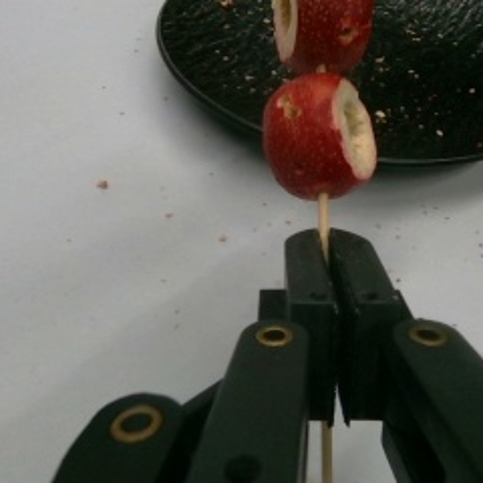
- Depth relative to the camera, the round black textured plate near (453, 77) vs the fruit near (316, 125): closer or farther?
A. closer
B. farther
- B. farther
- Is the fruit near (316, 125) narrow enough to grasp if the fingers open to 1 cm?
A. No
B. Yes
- A. No
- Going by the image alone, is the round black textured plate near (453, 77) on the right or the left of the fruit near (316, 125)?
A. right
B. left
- A. right
